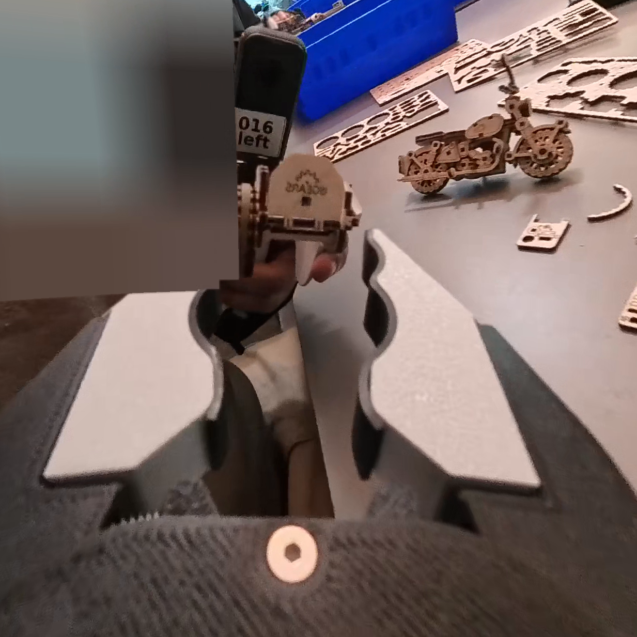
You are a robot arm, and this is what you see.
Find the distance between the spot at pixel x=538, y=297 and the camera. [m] 0.239 metres
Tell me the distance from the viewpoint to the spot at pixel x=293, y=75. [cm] 25.6 centimetres
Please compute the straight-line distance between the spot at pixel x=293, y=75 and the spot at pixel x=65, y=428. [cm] 26.0 centimetres
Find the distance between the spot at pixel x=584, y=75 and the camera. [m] 0.382 metres
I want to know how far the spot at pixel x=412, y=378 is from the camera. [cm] 8.1 centimetres
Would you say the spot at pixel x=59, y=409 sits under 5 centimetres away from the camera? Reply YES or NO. NO
